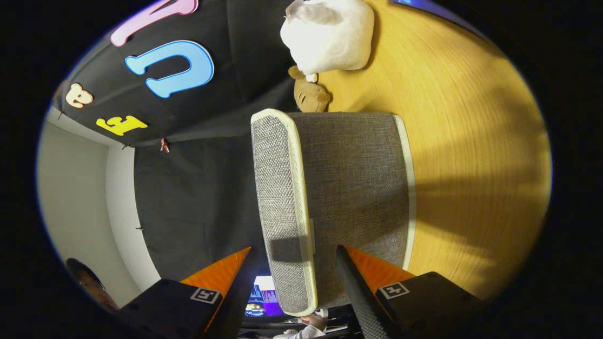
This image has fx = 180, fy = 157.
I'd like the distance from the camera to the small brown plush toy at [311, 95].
40.0 centimeters
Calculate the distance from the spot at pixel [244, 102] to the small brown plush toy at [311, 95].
49.7 centimeters
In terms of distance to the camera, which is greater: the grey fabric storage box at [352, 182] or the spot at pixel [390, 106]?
The spot at pixel [390, 106]
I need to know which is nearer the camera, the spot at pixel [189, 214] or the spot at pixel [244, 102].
The spot at pixel [244, 102]
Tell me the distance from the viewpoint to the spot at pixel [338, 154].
16.5 centimeters
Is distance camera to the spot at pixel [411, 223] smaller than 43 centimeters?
Yes
